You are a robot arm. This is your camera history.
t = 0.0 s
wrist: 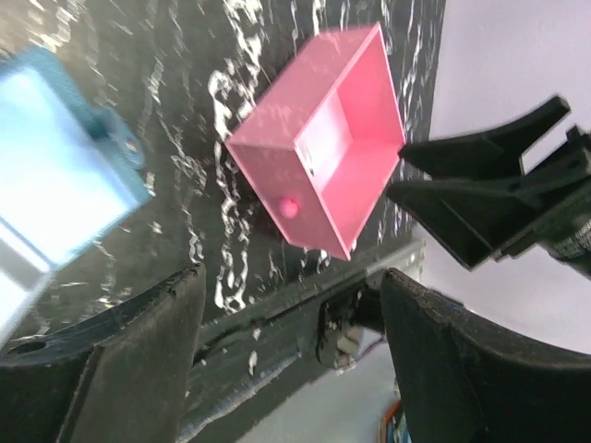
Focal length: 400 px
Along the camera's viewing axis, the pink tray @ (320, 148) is 446 mm out.
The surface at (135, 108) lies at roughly 265 mm from the camera.
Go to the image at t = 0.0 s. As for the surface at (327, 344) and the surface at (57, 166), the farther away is the surface at (327, 344).
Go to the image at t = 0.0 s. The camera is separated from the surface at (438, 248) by 810 mm.
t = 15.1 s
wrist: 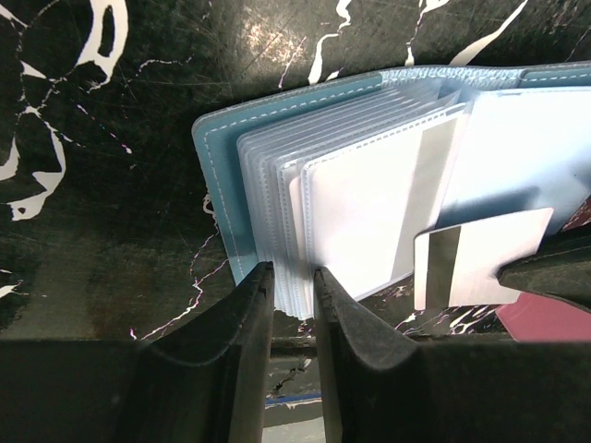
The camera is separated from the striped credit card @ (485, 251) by 177 mm.
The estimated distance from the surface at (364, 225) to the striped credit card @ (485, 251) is 73 mm.
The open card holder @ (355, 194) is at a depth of 123 mm.
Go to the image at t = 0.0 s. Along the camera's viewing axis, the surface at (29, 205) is 209 mm out.
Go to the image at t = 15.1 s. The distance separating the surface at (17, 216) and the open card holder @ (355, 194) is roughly 101 mm.
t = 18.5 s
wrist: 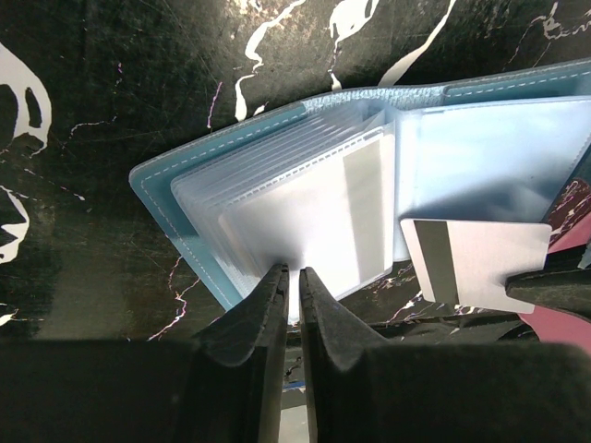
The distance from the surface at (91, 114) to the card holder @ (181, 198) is 32 mm.
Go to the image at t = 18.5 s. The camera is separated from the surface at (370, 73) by 125 mm.
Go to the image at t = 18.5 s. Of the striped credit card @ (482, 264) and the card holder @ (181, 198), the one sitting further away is the striped credit card.
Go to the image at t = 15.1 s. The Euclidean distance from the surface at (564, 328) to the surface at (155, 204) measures 301 mm.
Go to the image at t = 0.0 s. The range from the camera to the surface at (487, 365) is 66 mm.
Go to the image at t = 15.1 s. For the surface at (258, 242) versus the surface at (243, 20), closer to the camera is the surface at (243, 20).
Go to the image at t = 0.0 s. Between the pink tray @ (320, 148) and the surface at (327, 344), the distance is 271 mm.
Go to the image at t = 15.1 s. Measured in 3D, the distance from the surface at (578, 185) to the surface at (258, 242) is 125 mm.
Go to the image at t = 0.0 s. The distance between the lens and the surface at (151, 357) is 94 mm.
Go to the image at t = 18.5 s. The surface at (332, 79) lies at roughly 122 mm from the camera.
